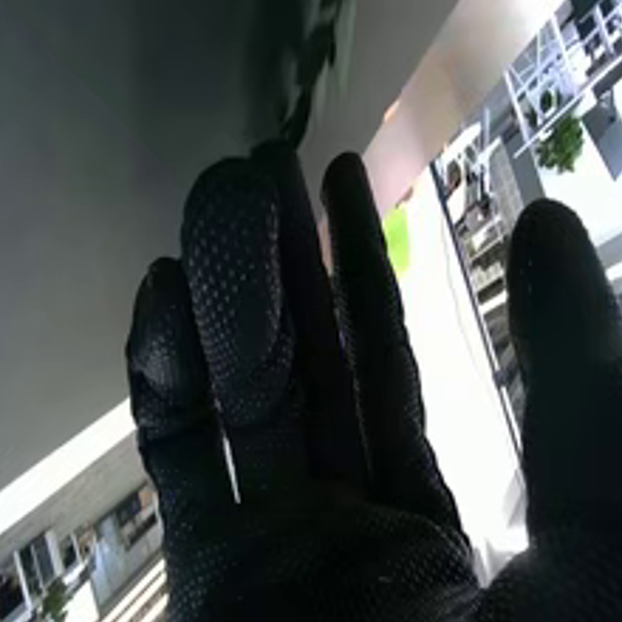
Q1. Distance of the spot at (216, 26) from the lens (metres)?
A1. 0.098 metres

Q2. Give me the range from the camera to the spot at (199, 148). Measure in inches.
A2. 5.1 inches

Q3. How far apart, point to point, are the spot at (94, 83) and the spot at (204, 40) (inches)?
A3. 1.2 inches

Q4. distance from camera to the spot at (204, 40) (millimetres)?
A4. 99 millimetres

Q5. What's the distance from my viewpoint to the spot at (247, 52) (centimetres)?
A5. 11.1 centimetres

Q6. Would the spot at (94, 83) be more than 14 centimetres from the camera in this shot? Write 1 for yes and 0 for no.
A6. 0

